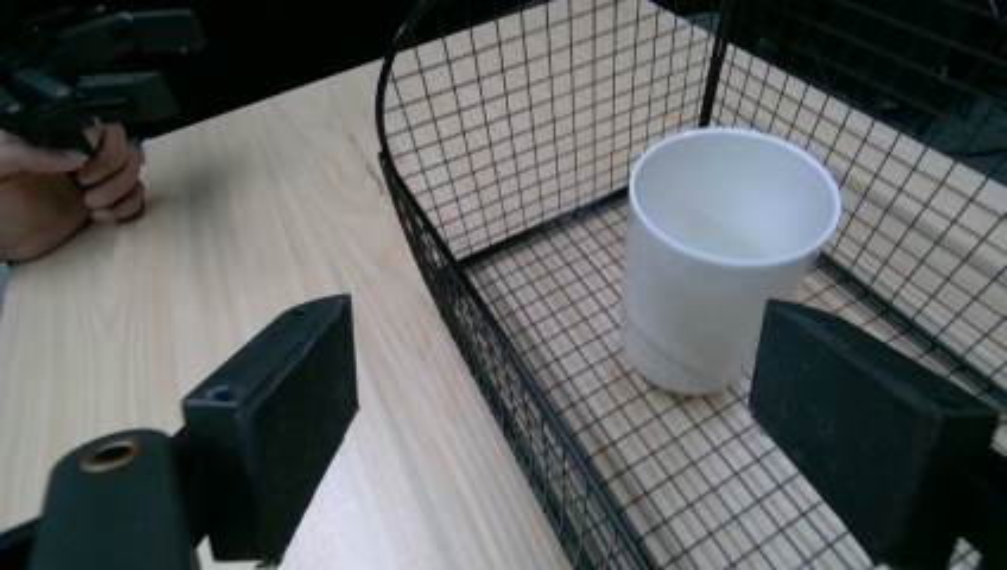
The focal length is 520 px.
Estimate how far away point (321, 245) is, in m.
0.353
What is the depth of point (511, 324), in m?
0.295
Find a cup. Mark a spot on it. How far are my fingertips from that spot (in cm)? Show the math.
Where the fingertips would meet: pixel (543, 314), depth ≈ 11.2 cm
Cup: pixel (713, 260), depth ≈ 16.6 cm
Forward = object depth − fingertip depth = 16.6 − 11.2 = 5.4 cm
Right of the fingertips ≈ 5.9 cm
Down from the fingertips ≈ -1.4 cm
Straight-line distance = √(forward² + right² + down²) = √(5.4² + 5.9² + (-1.4)²) = 8.1 cm
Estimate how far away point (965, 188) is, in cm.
32.2
